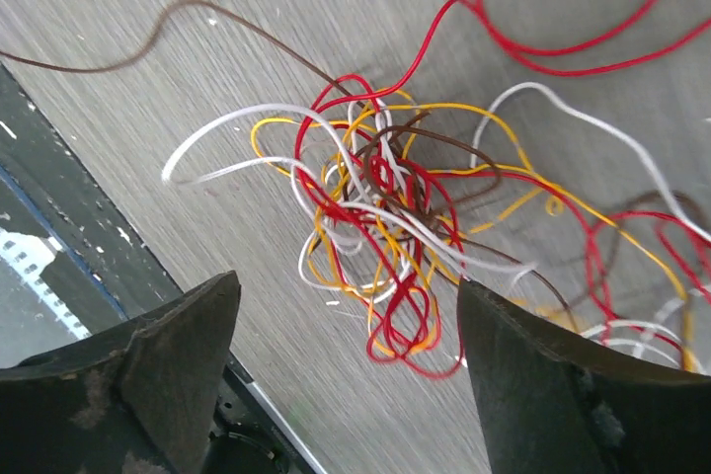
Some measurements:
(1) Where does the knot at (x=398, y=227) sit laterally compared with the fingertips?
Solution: right 0.9 inches
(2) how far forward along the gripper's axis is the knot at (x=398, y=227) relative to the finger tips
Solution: 2.0 inches
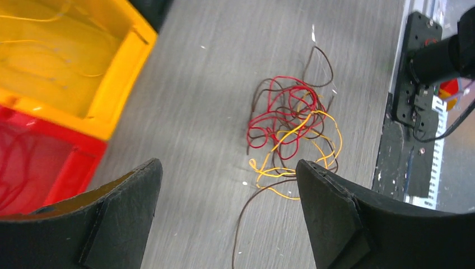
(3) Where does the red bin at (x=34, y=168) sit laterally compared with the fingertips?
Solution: left 7.6 inches
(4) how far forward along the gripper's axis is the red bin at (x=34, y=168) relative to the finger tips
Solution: 1.7 inches
